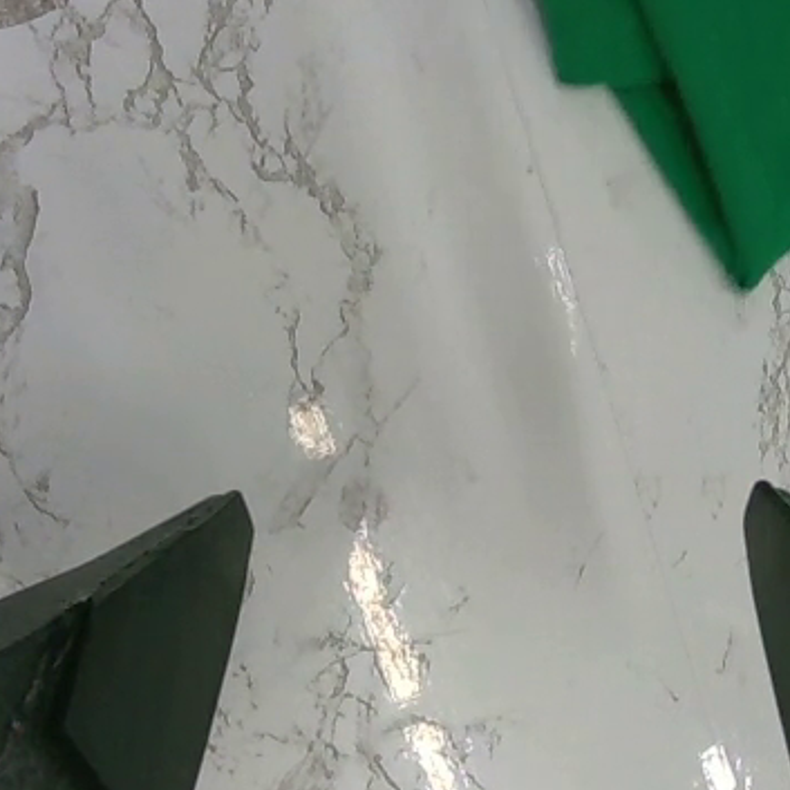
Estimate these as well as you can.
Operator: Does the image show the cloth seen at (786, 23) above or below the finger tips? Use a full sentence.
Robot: The cloth seen at (786, 23) appears above the finger tips in the image.
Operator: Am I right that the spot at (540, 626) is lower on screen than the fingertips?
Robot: Yes.
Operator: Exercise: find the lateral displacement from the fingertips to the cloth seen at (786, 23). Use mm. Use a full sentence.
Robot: The side-to-side move that centers the gripper on the cloth is 83 mm right.
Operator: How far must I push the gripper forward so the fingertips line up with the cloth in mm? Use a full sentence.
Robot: The approach depth from the fingertips to the cloth is about 163 mm.
